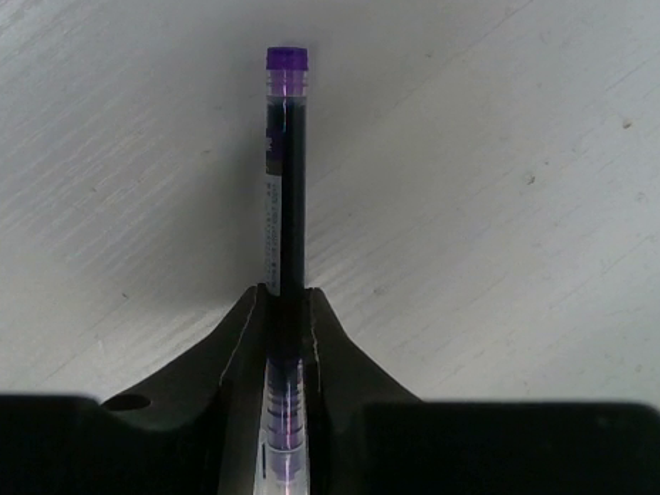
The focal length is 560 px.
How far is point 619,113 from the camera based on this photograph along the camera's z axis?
166 millimetres

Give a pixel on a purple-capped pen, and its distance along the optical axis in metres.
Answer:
[283,174], 0.130 metres

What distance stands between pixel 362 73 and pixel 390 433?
121mm

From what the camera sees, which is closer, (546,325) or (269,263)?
(269,263)

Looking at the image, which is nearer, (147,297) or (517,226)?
(147,297)

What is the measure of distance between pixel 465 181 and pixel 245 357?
89 mm

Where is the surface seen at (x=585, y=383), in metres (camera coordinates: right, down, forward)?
(0.091, 0.048, 0.202)

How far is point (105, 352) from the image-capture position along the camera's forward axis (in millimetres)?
147

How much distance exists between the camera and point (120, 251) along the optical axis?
139mm

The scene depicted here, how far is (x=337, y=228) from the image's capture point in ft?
0.504

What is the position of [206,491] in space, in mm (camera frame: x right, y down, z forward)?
(-15, 29, 66)

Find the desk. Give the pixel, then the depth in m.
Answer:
(536, 103), 0.157 m

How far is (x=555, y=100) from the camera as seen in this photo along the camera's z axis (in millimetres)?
159

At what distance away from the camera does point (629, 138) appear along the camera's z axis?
0.170 meters

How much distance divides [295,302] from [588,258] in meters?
0.102

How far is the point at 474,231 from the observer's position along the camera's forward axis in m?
0.166

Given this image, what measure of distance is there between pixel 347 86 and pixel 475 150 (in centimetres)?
4.2

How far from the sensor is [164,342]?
0.151 meters
